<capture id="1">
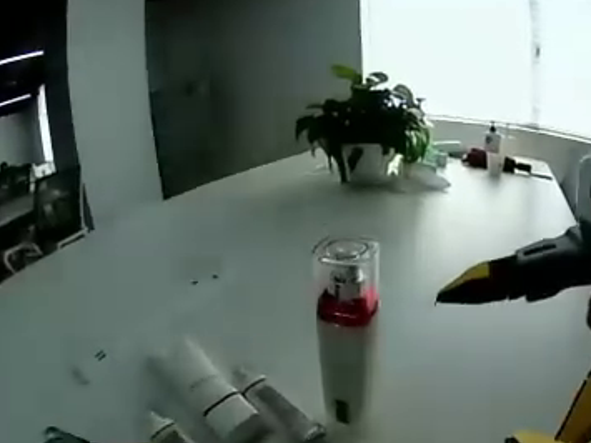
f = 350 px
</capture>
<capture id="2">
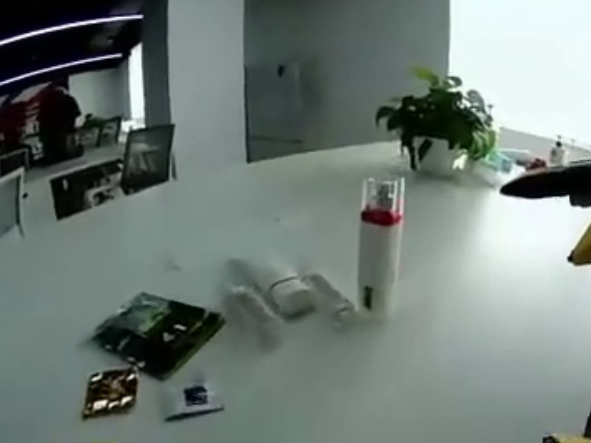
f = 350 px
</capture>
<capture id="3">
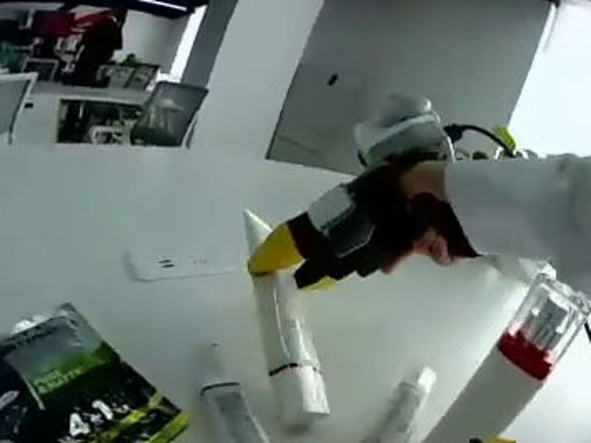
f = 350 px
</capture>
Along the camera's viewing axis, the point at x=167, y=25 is 4.91 metres out.
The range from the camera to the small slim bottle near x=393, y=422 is 0.21 metres.
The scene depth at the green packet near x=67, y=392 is 0.18 metres.
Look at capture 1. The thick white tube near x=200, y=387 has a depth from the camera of 0.29 metres.
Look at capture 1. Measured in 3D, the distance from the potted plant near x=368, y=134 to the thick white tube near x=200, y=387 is 0.81 metres.
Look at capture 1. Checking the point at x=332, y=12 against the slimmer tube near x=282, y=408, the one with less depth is the slimmer tube near x=282, y=408.
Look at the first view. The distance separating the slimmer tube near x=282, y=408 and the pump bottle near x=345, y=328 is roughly 0.10 metres.
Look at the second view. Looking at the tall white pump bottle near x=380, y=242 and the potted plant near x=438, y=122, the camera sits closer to the tall white pump bottle.
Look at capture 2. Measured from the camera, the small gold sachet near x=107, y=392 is 0.29 metres away.
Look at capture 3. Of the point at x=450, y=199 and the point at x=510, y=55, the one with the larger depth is the point at x=510, y=55.
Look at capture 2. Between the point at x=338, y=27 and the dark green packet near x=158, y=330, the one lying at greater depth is the point at x=338, y=27.
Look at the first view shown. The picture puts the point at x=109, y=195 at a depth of 2.62 metres.
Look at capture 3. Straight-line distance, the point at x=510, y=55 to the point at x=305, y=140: 2.08 metres.
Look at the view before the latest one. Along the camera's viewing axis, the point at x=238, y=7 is 2.81 metres out.
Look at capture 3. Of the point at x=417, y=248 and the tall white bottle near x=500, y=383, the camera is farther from the point at x=417, y=248.
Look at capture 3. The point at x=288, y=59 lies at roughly 2.79 metres from the camera.
